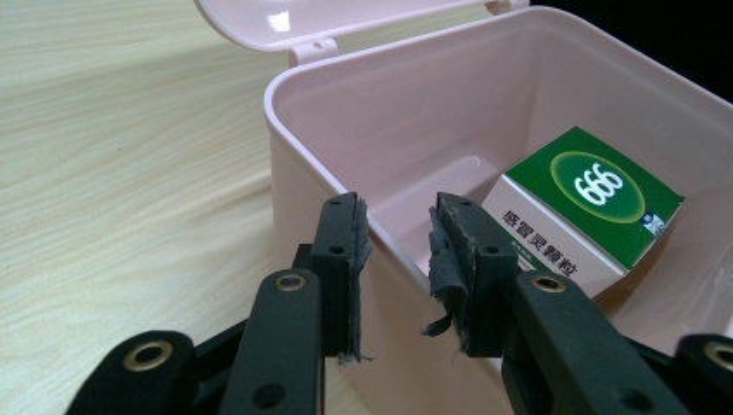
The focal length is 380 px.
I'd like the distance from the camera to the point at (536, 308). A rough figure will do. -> 6 cm
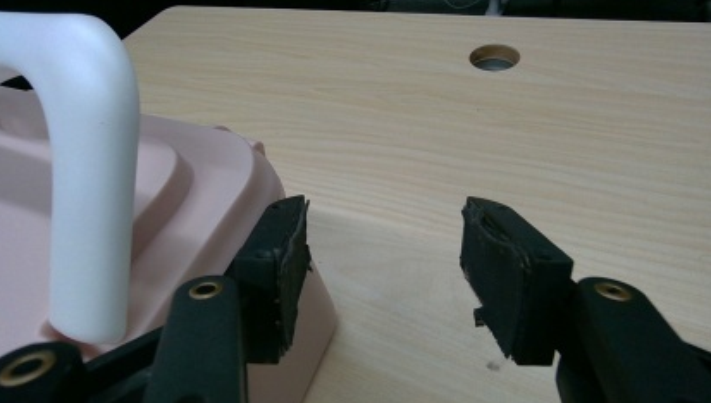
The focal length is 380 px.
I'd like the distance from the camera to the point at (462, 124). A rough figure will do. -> 33 cm
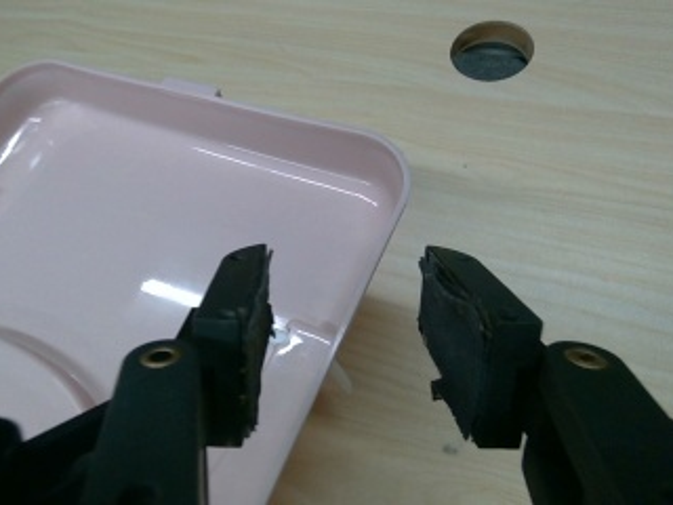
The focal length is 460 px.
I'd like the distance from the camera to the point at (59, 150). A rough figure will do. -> 22 cm
